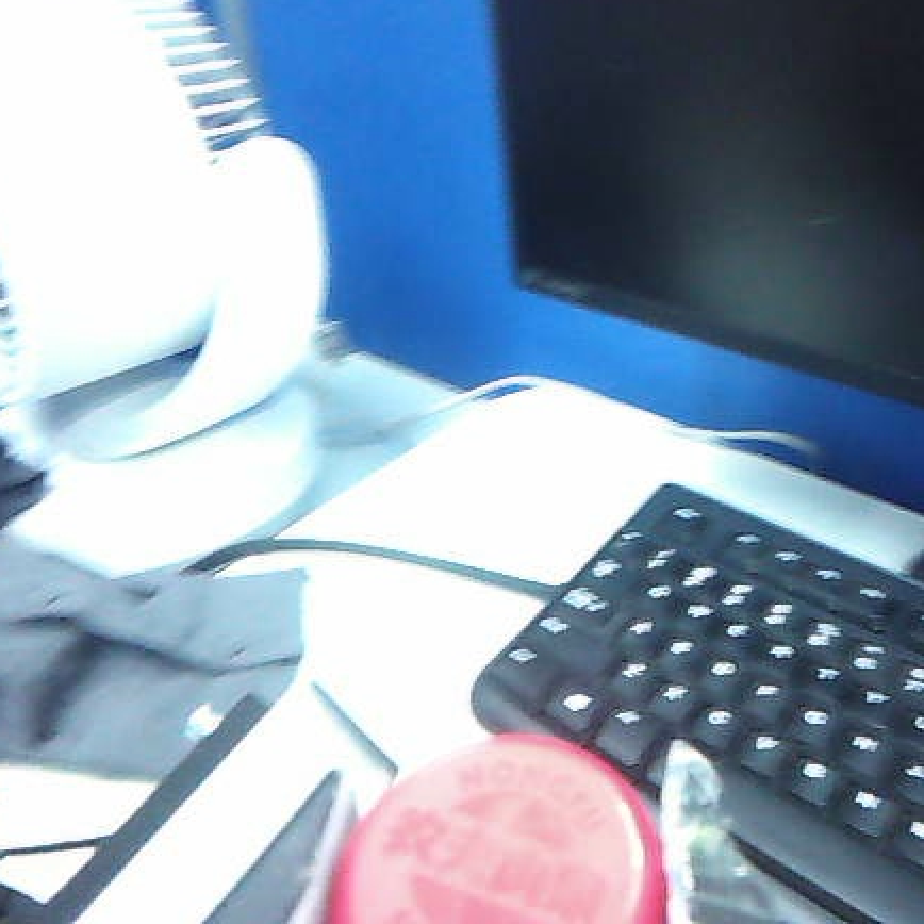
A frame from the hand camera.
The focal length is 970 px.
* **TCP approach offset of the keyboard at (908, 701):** 18.9 centimeters
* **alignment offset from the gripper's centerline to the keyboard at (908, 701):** 11.8 centimeters to the right, then 19.6 centimeters down
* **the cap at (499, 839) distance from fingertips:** 0.8 centimeters
